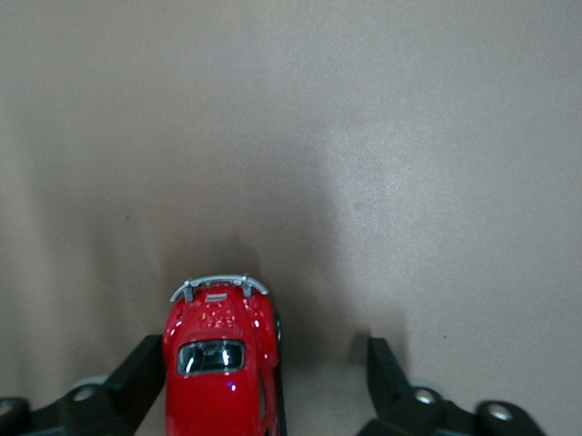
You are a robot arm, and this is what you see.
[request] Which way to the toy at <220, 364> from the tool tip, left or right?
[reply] Left.
